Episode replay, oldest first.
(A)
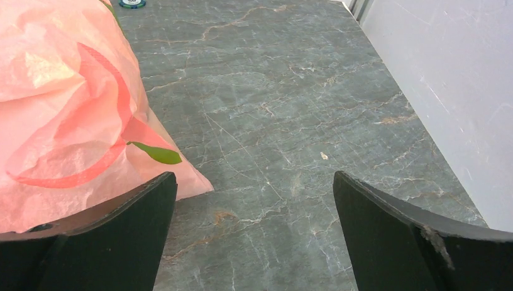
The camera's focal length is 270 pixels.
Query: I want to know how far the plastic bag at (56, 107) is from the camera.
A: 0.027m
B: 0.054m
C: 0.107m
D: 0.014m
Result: C
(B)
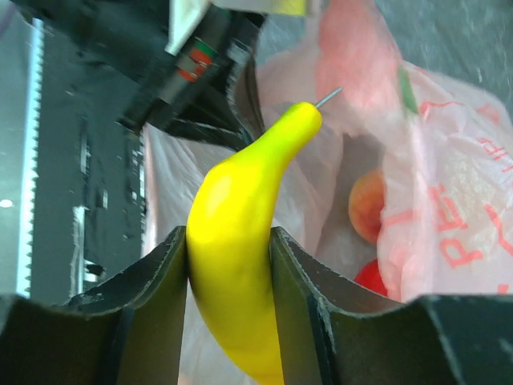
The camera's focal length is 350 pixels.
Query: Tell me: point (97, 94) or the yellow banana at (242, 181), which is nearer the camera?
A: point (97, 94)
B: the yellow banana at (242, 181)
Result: B
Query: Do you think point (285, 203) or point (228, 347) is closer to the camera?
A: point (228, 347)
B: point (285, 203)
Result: A
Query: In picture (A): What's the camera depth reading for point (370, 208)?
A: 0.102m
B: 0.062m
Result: A
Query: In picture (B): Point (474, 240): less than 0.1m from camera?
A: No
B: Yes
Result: A
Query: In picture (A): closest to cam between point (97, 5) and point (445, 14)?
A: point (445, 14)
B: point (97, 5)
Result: B
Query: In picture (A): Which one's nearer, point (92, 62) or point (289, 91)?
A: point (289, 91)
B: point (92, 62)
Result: B
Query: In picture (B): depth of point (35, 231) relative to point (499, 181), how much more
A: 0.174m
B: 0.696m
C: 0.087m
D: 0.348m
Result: C
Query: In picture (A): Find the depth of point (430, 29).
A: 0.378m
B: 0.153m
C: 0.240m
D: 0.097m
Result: A
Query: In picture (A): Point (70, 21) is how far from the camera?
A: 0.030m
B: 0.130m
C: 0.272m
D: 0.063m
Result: B
